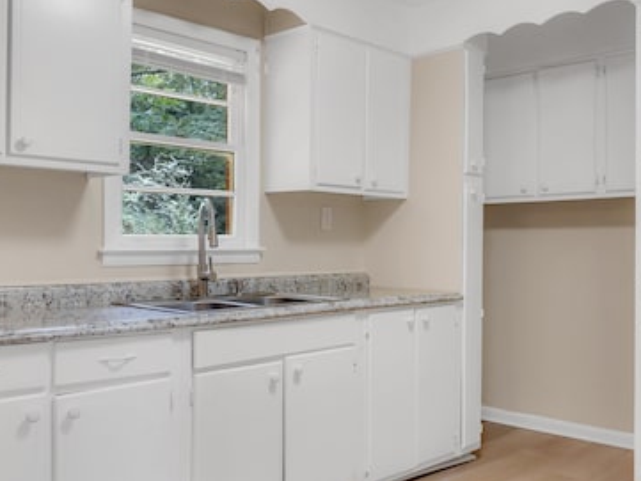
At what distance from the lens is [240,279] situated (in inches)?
133

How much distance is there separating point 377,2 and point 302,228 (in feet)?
4.10

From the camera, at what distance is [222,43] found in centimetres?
337

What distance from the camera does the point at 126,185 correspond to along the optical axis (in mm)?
3026

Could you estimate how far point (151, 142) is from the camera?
3117 millimetres

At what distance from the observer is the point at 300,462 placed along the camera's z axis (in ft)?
9.26

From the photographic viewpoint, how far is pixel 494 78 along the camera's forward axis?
4513 mm

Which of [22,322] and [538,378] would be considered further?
[538,378]

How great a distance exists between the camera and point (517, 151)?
14.4 feet

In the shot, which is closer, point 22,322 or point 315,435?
point 22,322

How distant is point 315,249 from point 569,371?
70.2 inches

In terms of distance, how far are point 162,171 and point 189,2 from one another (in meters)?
0.79

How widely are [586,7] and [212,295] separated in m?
2.14

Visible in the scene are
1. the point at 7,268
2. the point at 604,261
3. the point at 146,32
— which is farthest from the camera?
the point at 604,261

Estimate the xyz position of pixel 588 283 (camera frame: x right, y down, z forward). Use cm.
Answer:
(160, 25, 423)

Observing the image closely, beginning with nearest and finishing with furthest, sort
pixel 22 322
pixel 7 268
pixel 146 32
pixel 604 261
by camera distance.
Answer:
pixel 22 322
pixel 7 268
pixel 146 32
pixel 604 261

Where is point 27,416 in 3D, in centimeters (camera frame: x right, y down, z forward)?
(-83, 50, 199)

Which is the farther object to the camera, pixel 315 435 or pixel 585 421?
pixel 585 421

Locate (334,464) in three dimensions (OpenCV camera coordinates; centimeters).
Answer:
(6, 94, 297)

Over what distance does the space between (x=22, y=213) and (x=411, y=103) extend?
2161 millimetres

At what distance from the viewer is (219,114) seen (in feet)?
11.3

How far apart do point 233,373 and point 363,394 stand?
0.79 metres

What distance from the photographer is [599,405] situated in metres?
4.18
